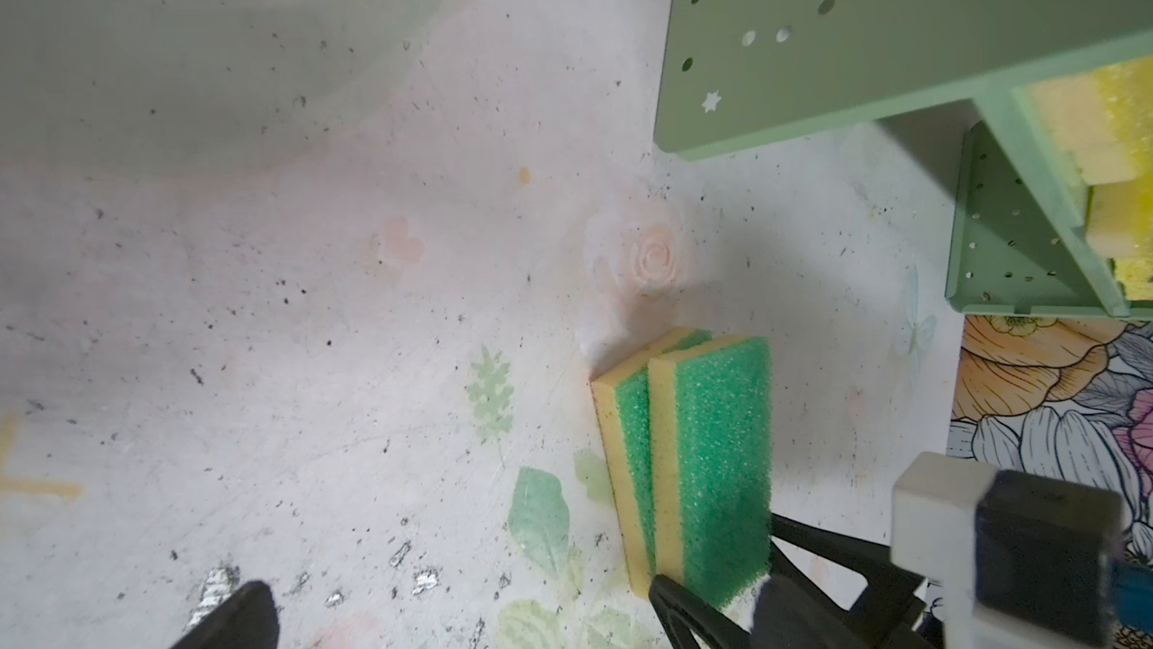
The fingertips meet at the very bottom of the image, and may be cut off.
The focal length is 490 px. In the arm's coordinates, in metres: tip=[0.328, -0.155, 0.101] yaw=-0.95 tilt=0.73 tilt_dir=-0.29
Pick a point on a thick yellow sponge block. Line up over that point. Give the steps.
Thick yellow sponge block: pixel (1102, 101)
Going straight down, the gripper lands at: (361, 480)
Error right in the image ≈ 0.189 m
Error up in the image ≈ 0.115 m
Image right, in the arm's axes = (cos(yaw), sin(yaw)) = (cos(-0.95), sin(-0.95)) = (0.582, -0.813)
Image up, in the arm's axes = (-sin(yaw), cos(yaw)) = (0.813, 0.582)
Move = error right × image right + error up × image up = 0.189 × (0.582, -0.813) + 0.115 × (0.813, 0.582) = (0.203, -0.087) m
Goal = tip + move = (0.328, -0.155) + (0.203, -0.087) = (0.531, -0.242) m
Length of the move = √(0.203² + (-0.087)²) = 0.221 m
Already lined up (within 0.02 m)? 0.221 ≥ 0.02, so no
